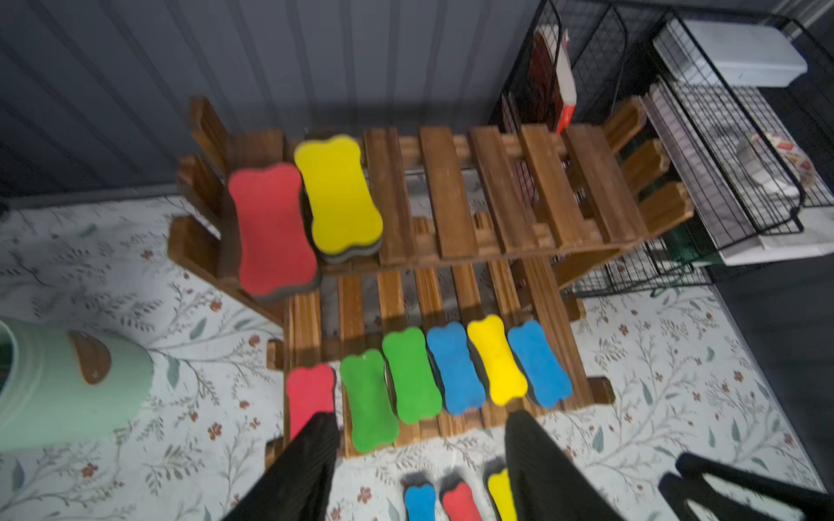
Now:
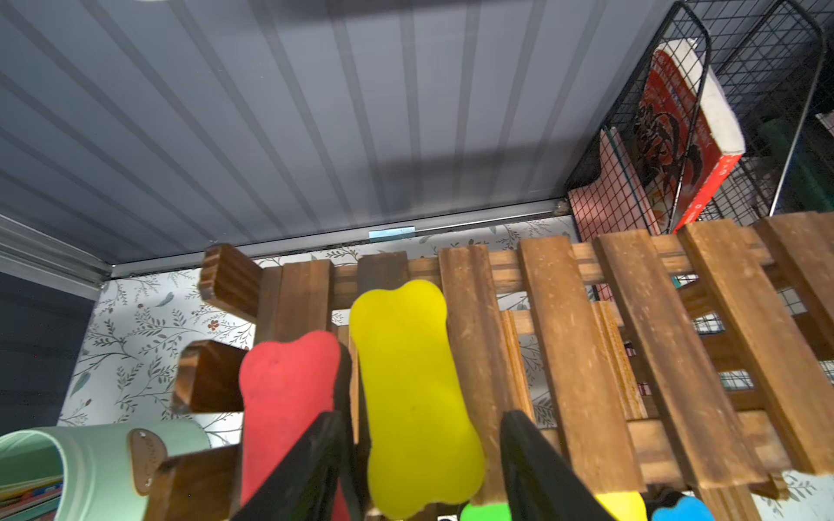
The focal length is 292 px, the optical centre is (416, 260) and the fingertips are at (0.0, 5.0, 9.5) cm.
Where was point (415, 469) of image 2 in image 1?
[343, 225]
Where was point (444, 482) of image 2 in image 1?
[360, 230]
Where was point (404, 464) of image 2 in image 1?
[334, 225]
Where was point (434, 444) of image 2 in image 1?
[353, 217]
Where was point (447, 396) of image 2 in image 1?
[361, 196]
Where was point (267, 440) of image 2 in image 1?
[255, 219]
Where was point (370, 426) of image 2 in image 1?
[312, 210]
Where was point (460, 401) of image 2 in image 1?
[370, 199]
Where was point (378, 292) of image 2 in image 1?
[314, 143]
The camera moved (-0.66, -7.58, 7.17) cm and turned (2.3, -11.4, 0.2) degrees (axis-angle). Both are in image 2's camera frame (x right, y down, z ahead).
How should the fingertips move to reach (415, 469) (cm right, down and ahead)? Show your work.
Match in image 1: (343, 225)
Lens distortion: small
Corrected for the turn = (343, 225) rotated by (-2.3, 11.4, -0.2) degrees = (403, 238)
Shift in y = 238 - 469 = -231 px
Pixels from centre = 238 - 260 = -22 px
Depth = (focal length × move down - pixels from centre × move ahead) / shift = (292 × (-7.58) - (-22) × 7.17) / (-231) = (-2213.36 - (-157.74)) / (-231) = -2055.62 / (-231) = 8.9 cm
Right of the camera ≈ 0.0 cm
Down from the camera ≈ 6.0 cm
From the fingertips = (right, down, depth) - fingertips = (0.0, 6.0, 8.9) - (0.0, 5.0, 9.5) = (0.0, 1.0, -0.6) cm
Between the fingers? yes
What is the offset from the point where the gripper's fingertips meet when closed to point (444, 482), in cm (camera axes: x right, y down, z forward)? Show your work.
Match in image 1: (360, 230)
Lens distortion: small
Corrected for the turn = (360, 230) rotated by (-2.3, 11.4, -0.2) degrees = (419, 242)
Shift in y = 242 - 482 = -240 px
Pixels from centre = 242 - 260 = -18 px
Depth = (focal length × move down - pixels from centre × move ahead) / shift = (292 × (-7.58) - (-18) × 7.17) / (-240) = (-2213.36 - (-129.06)) / (-240) = -2084.3 / (-240) = 8.7 cm
Right of the camera ≈ 0.8 cm
Down from the camera ≈ 6.2 cm
From the fingertips = (right, down, depth) - fingertips = (0.8, 6.2, 8.7) - (0.0, 5.0, 9.5) = (0.8, 1.2, -0.8) cm
Between the fingers? yes
